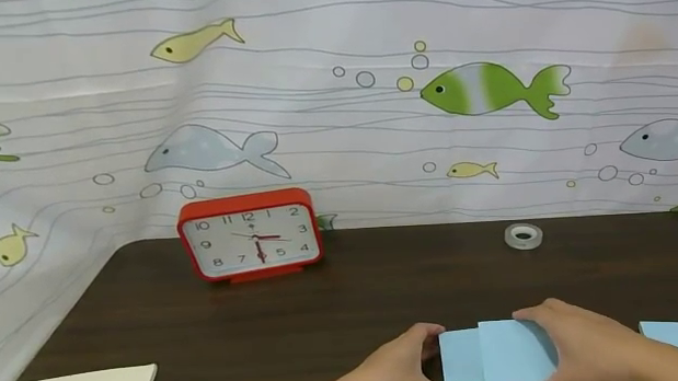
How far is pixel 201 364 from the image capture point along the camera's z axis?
54.0cm

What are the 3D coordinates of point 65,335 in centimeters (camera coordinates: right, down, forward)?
(-28.3, 17.7, 62.0)

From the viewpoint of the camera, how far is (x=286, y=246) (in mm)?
663

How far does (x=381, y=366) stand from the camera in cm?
41.4

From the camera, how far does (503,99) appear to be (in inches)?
23.58

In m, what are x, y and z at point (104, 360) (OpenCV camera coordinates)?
(-0.231, 0.194, 0.573)

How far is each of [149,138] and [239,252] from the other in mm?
165

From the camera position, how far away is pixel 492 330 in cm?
42.1

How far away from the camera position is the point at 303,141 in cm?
65.0

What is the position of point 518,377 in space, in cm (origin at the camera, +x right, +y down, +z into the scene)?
(13.9, 16.5, 37.0)

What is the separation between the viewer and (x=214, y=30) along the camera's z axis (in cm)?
59.4

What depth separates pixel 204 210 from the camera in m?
0.64

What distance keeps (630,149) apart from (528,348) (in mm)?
383

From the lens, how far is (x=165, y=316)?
0.63 m
